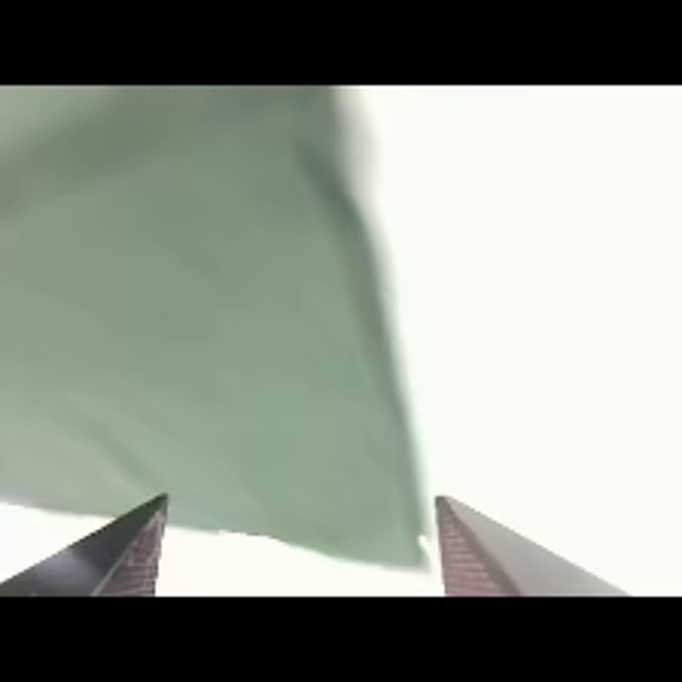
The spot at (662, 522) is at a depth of 21.6 cm.
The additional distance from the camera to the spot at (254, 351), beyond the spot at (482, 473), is 3.7 cm.
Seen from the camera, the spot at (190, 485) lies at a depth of 34.6 cm.
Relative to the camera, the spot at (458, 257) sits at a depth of 21.9 cm.
